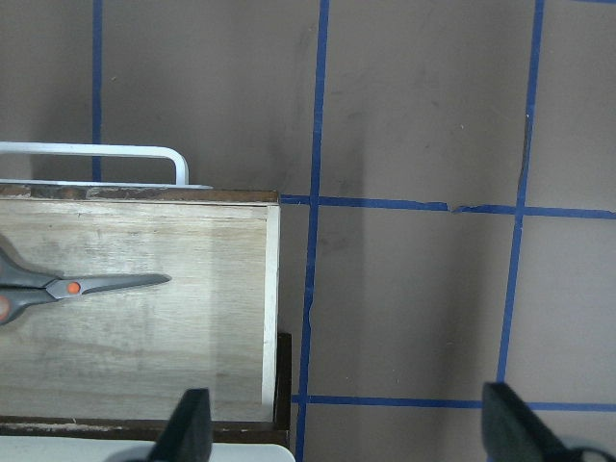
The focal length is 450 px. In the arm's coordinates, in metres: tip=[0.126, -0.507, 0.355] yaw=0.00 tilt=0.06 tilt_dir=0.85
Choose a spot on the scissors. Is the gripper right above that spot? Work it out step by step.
Scissors: pixel (24, 288)
Where the gripper would land: (312, 263)
Gap right in the image ~ -0.253 m
Gap up in the image ~ 0.001 m
Image right, in the arm's axes = (cos(yaw), sin(yaw)) = (cos(0.00), sin(0.00)) = (1.000, 0.000)
Image up, in the arm's axes = (-sin(yaw), cos(yaw)) = (0.000, 1.000)
Move = gap right * image right + gap up * image up = -0.253 * (1.000, 0.000) + 0.001 * (0.000, 1.000) = (-0.253, 0.001) m
Target = tip + move = (0.126, -0.507) + (-0.253, 0.001) = (-0.127, -0.506) m
Distance to move = sqrt((-0.253)**2 + 0.001**2) = 0.253 m
Lined up (within 0.02 m)? 0.253 >= 0.02, so no
